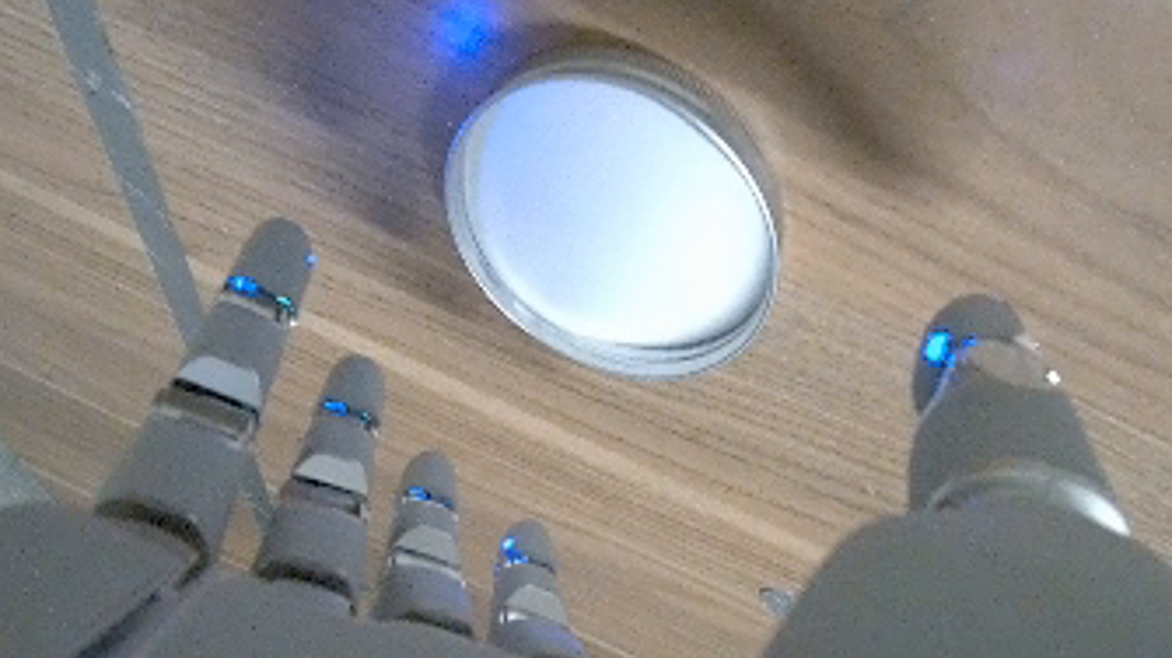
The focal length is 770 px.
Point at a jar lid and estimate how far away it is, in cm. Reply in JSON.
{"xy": [613, 215], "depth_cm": 18.3}
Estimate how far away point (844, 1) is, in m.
0.14
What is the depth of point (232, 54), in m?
0.20
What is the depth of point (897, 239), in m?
0.17
